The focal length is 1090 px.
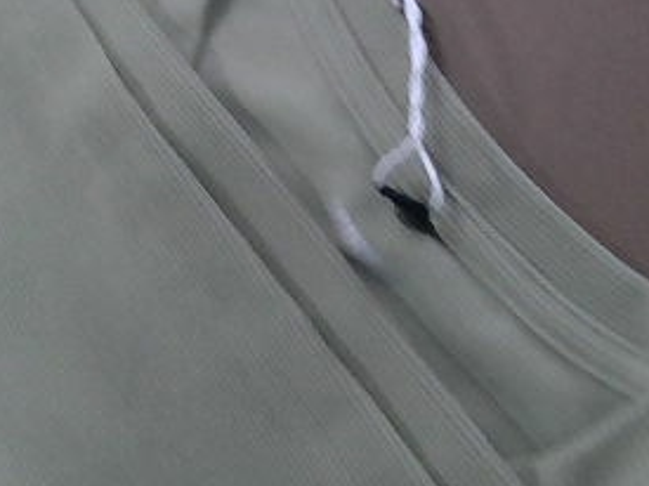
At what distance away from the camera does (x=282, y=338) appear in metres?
0.294

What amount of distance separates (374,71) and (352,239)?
0.146 ft

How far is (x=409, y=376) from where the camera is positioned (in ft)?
0.928

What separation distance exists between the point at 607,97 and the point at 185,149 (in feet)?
0.377

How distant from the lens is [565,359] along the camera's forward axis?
270 millimetres

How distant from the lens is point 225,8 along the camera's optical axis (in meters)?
0.302

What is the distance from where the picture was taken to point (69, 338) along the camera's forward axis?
1.037ft

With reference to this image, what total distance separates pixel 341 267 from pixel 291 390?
0.036 m

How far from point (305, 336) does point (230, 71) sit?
7.6 centimetres

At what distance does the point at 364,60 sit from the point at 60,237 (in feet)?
0.341

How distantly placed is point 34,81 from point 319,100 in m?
0.090

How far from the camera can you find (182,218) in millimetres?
305

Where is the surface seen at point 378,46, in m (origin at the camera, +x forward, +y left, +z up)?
(0.287, -0.014, 0.052)

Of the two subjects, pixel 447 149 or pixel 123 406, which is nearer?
pixel 447 149

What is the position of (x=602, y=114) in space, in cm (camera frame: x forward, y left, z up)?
(27.0, -6.8, 3.2)

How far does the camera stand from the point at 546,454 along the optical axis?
0.888 feet

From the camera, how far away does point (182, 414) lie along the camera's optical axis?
301 millimetres

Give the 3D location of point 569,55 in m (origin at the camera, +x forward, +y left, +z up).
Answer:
(0.272, -0.061, 0.047)

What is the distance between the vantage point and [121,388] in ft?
1.013

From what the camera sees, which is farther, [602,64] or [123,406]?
[123,406]

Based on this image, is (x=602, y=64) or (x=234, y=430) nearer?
(x=602, y=64)
